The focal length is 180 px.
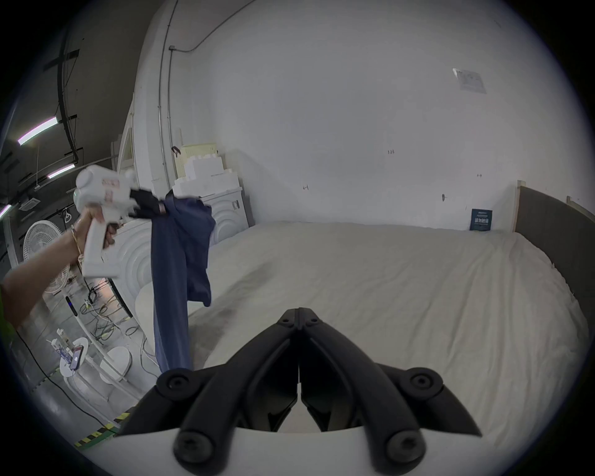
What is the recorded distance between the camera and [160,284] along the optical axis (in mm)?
290

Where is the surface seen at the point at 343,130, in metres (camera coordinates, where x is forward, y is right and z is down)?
(1.008, 0.308, -0.718)

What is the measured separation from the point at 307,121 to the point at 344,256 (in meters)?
1.001

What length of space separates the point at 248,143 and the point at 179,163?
67.0 cm

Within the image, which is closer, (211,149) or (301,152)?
(301,152)

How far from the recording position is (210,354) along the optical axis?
355 mm

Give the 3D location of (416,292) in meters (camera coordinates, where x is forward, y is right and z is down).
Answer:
(0.437, 0.358, 0.163)

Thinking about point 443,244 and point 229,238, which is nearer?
point 443,244

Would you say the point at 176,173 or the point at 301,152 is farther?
the point at 176,173

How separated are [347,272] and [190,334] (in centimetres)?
57.0

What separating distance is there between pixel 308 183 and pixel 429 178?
857 mm

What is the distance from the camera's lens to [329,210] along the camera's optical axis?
128.5 centimetres

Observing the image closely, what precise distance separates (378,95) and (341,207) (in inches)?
32.63

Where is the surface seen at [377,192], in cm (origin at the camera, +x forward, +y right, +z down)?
(105.8, 52.7, -30.4)

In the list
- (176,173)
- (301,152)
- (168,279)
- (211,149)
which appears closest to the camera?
(168,279)

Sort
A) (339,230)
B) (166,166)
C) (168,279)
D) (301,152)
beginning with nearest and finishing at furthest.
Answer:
(168,279), (339,230), (301,152), (166,166)

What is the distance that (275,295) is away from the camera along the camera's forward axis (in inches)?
22.14

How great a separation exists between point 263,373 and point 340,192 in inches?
48.82

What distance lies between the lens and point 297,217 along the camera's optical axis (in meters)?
1.455

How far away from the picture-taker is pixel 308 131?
1127 mm

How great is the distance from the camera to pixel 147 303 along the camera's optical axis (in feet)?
1.915

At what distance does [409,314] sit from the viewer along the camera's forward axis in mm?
374

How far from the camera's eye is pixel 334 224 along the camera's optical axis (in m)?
1.166
